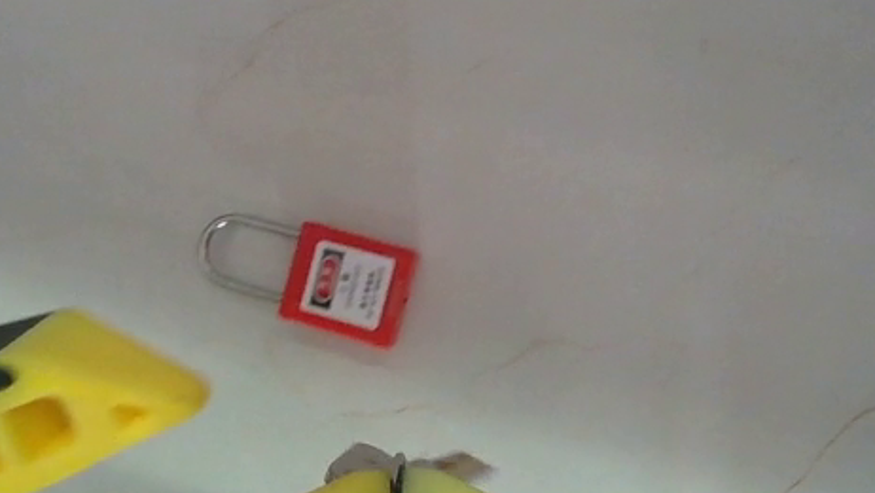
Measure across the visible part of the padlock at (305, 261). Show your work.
Physical size: about 3.7 cm
Edge pixels: (290, 320), (316, 225)
Apparent size = sqrt((316 - 290)^2 + (320 - 225)^2) = 98 px
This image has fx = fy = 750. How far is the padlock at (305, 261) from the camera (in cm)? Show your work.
Depth = focal length * physical size / apparent size = 750 * 3.7 / 98 = 28.3 cm
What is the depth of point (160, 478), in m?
0.31
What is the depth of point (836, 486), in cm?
27.0
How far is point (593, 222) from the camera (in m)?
0.29
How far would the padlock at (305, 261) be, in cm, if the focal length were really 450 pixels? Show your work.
Depth = focal length * physical size / apparent size = 450 * 3.7 / 98 = 17.0 cm
